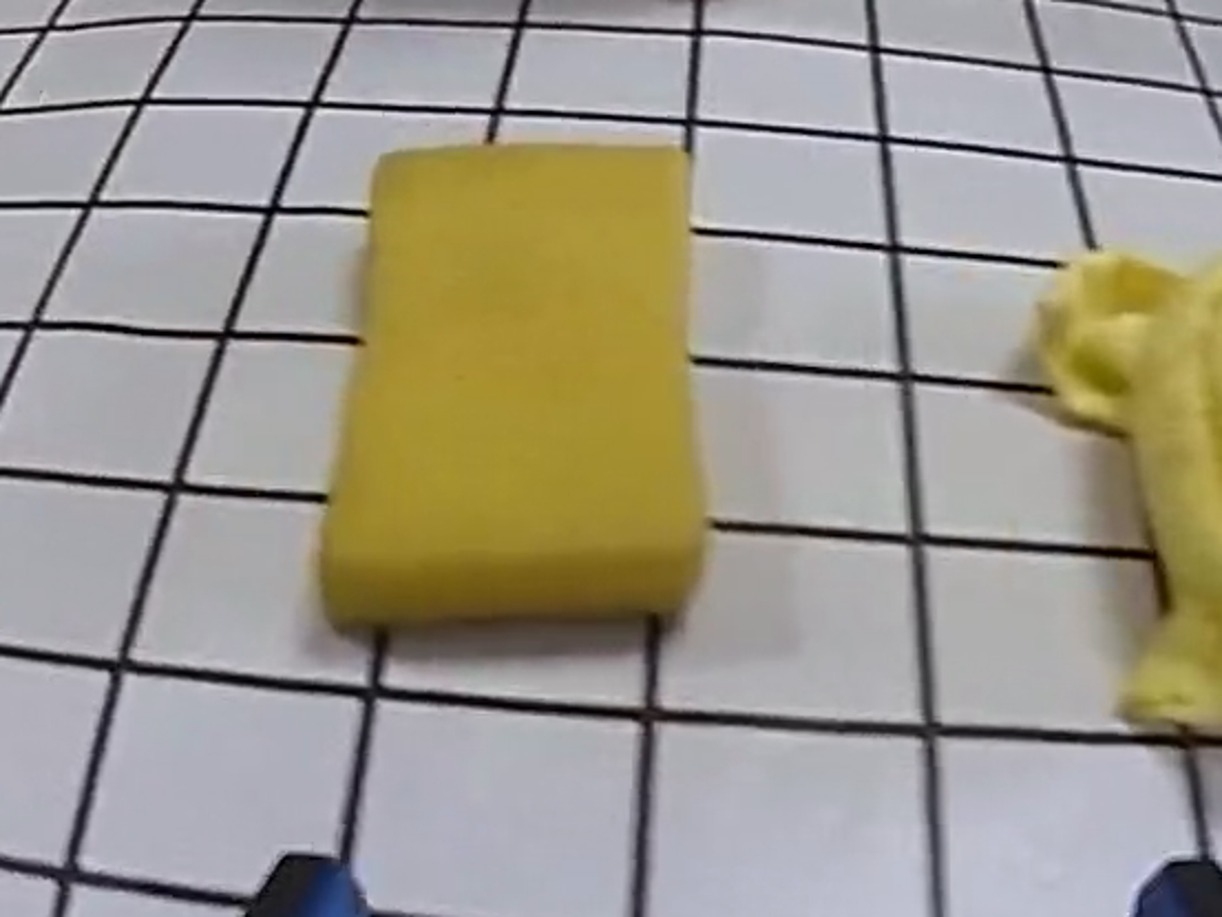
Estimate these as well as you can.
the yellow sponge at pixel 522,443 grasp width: 2 in
